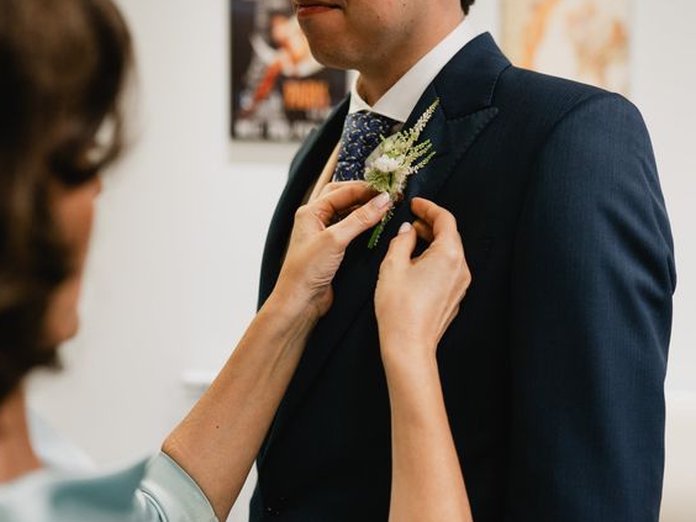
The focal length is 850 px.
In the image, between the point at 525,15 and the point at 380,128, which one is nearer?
the point at 380,128

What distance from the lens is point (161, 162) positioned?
9.39 feet

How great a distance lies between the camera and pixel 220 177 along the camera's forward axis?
2.84 meters

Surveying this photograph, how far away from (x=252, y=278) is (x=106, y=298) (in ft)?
1.65

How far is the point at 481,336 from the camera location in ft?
3.48

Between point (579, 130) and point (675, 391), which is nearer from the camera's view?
point (579, 130)

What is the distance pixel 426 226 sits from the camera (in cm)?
109

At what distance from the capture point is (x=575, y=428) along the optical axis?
96 centimetres

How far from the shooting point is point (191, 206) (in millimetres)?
2867

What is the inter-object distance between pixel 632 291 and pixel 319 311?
0.43m

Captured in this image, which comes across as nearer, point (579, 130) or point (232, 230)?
point (579, 130)

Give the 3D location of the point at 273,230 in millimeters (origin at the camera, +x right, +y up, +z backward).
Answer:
(-124, 51, -1414)

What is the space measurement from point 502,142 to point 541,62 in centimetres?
183

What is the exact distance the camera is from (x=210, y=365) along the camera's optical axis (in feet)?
9.54

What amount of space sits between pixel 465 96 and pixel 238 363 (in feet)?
1.60

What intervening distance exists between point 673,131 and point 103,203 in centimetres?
192

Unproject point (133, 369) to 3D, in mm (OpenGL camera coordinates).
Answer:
(-731, -371, -2923)

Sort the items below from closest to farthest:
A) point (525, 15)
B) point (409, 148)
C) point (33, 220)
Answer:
point (33, 220)
point (409, 148)
point (525, 15)

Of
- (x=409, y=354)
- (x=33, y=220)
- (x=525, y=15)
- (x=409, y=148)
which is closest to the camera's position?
(x=33, y=220)

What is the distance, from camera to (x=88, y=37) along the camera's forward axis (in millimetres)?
602

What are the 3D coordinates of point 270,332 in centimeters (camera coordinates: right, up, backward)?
(-11, -10, -120)

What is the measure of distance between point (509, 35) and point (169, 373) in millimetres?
1593

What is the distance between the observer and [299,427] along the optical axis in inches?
45.8
